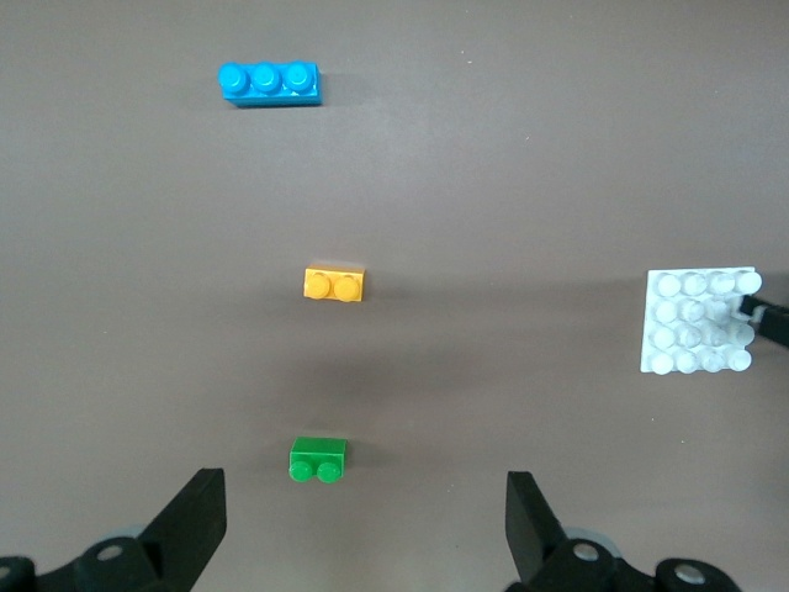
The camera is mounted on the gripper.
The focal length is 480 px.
In the picture, is moving to the blue three-stud brick at (250,85) from the centre a move towards or away from the left edge?
towards
After turning this image 90 degrees to the left, is the blue three-stud brick at (250,85) in the bottom or top half?
bottom
